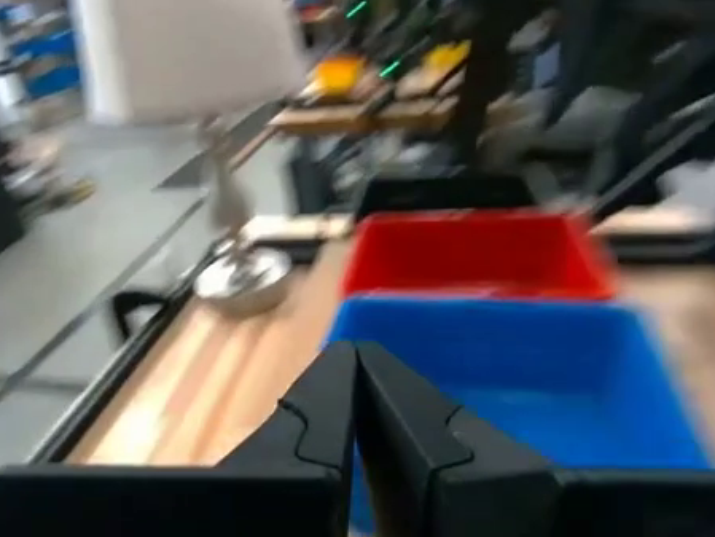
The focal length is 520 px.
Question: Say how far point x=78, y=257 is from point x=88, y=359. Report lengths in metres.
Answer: about 1.114 metres

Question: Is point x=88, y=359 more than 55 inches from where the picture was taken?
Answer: yes

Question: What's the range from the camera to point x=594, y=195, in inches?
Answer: about 28.3 inches

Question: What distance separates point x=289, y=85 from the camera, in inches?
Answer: about 21.9 inches

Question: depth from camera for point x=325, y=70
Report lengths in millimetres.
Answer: about 1973 millimetres

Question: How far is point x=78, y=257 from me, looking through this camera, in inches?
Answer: about 115.0 inches

